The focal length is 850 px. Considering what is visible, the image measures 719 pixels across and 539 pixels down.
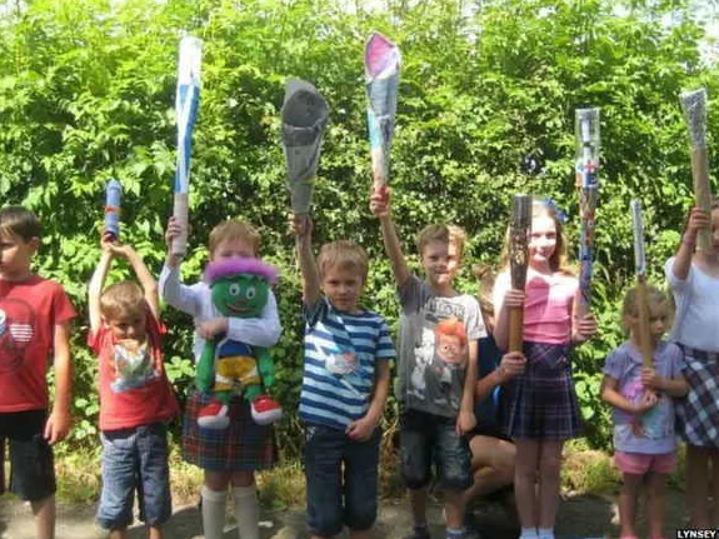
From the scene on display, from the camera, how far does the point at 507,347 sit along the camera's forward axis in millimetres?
3811

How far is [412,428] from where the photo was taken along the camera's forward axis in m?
3.79

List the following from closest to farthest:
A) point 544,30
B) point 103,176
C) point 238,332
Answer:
point 238,332 < point 103,176 < point 544,30

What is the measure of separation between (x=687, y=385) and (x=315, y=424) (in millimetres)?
1693

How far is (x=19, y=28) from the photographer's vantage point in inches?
199

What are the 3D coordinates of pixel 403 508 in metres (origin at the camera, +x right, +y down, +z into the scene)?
(0.24, 1.28, 4.54)

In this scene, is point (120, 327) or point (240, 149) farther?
point (240, 149)

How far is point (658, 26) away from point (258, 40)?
110 inches

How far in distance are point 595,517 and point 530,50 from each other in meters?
3.14

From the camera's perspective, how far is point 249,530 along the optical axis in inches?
142

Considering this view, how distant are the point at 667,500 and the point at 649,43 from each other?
314 cm

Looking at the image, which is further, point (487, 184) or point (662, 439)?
point (487, 184)

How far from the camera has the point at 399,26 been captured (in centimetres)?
616

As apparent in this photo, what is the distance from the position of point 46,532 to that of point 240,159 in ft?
8.09

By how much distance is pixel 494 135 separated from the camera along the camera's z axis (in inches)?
220

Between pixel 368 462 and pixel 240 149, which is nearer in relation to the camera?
pixel 368 462

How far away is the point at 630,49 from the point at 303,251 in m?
3.59

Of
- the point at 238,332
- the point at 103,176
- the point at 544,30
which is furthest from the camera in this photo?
the point at 544,30

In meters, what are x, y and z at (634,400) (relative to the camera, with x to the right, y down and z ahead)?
(1.24, 0.59, 3.78)

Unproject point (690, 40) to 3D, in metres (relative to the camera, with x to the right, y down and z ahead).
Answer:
(2.34, -1.62, 5.93)

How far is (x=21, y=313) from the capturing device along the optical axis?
3.51 m

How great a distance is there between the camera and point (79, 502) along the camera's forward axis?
4580 mm

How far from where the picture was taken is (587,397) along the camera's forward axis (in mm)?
5264
